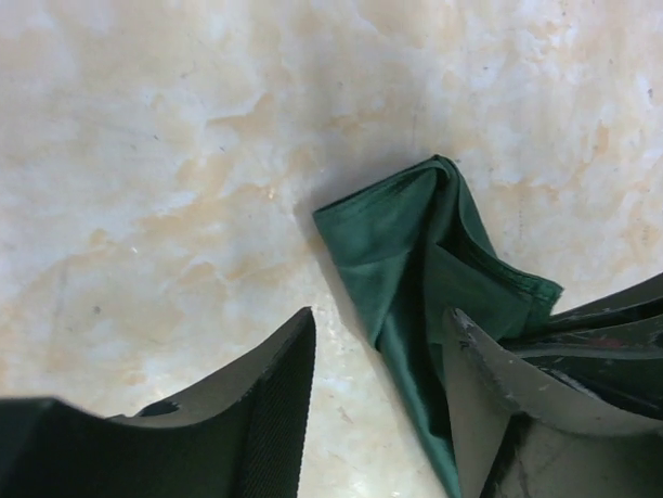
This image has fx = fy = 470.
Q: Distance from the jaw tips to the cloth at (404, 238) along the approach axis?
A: Still 6.5 centimetres.
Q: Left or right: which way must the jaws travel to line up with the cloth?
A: Going by the photo, right.
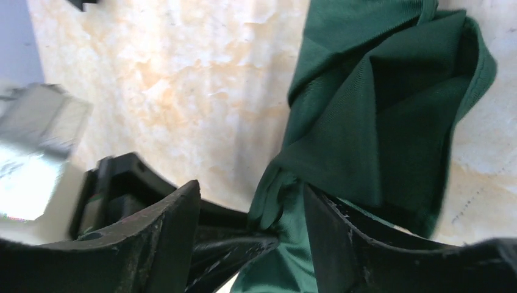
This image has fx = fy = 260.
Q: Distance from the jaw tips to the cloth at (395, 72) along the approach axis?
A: Still 2.7 centimetres.
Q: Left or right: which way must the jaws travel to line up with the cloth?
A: Going by the photo, right.
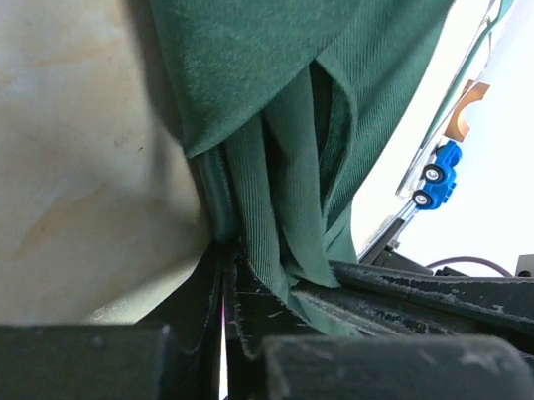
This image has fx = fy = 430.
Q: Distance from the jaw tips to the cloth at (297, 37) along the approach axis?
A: Still 0.9 centimetres.
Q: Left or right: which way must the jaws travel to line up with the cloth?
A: Going by the photo, right.
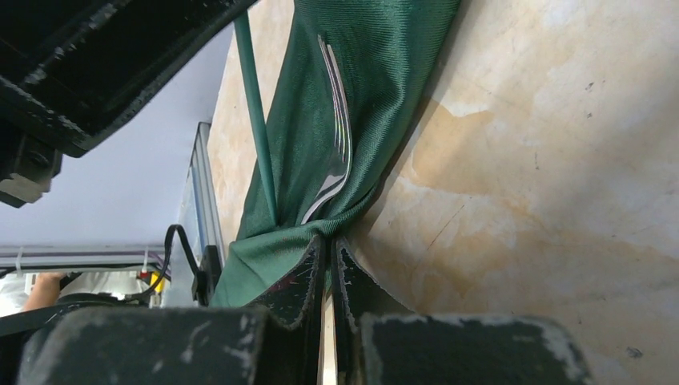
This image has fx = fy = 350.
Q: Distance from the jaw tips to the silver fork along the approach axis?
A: Still 2.8 centimetres.
